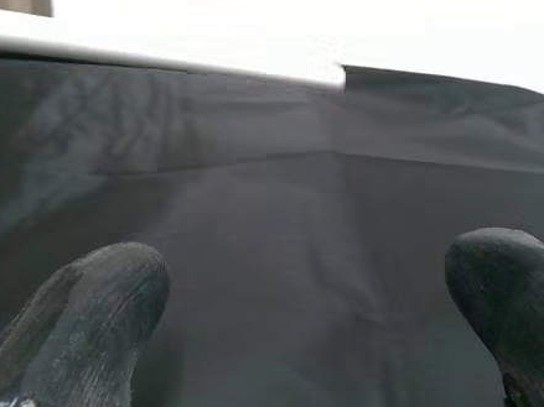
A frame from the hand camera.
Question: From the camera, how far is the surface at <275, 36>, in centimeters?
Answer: About 53.6 centimeters.

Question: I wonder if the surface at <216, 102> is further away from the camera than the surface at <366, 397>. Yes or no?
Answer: Yes.

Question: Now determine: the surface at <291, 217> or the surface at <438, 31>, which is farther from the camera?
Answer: The surface at <438, 31>.

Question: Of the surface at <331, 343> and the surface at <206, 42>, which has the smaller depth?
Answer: The surface at <331, 343>.

